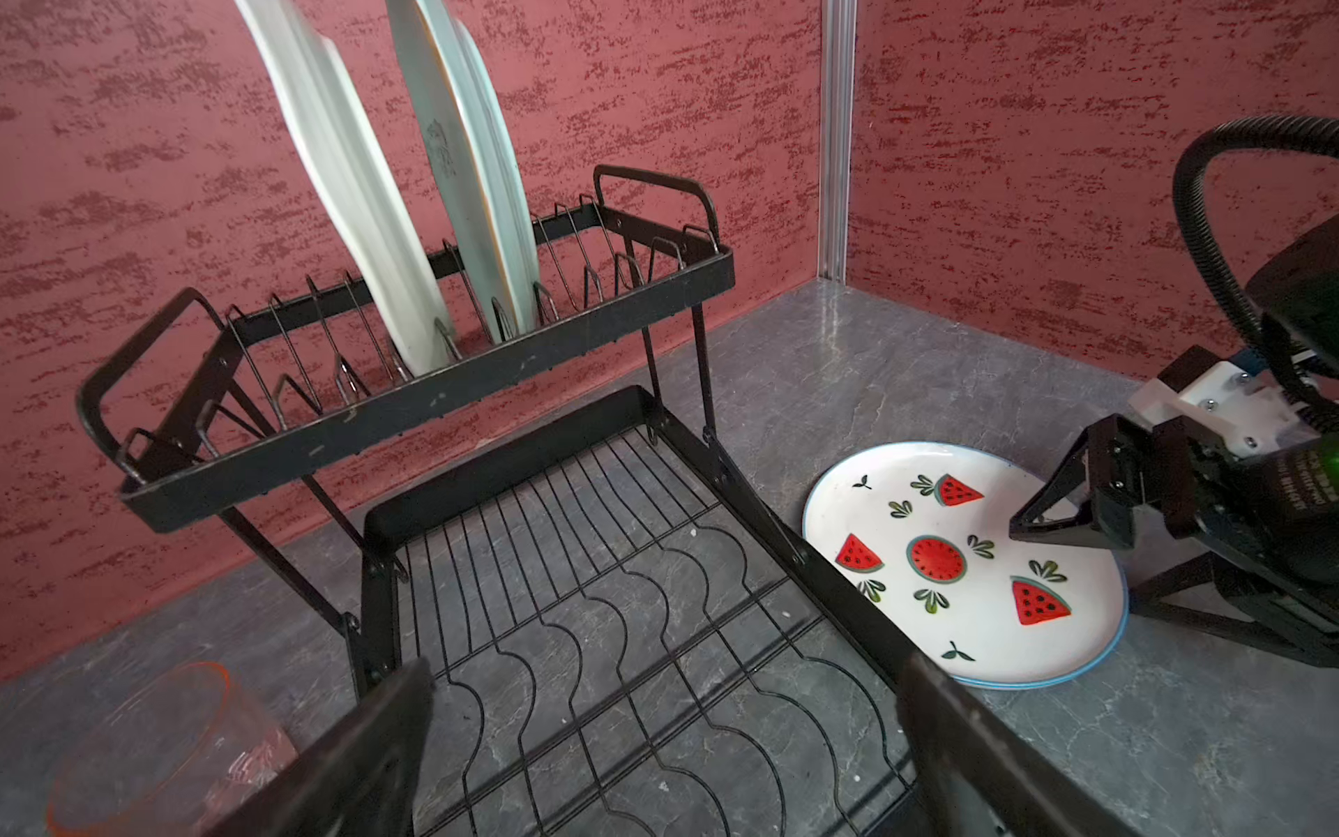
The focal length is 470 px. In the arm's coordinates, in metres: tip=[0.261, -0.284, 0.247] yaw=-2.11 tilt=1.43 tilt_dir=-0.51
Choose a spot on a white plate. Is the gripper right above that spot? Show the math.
White plate: pixel (959, 585)
Where the gripper would land: below the image
Gap right in the image ≈ 0.179 m
Gap up in the image ≈ 0.159 m
Image right, in the arm's axes = (cos(yaw), sin(yaw)) = (cos(-2.11), sin(-2.11)) = (-0.513, -0.858)
Image up, in the arm's axes = (-sin(yaw), cos(yaw)) = (0.858, -0.513)
Move = gap right × image right + gap up × image up = 0.179 × (-0.513, -0.858) + 0.159 × (0.858, -0.513) = (0.045, -0.235) m
New position = tip + move = (0.261, -0.284) + (0.045, -0.235) = (0.306, -0.519) m
Length of the move = √(0.045² + (-0.235)²) = 0.239 m
Lined up (within 0.02 m)? 0.239 ≥ 0.02, so no
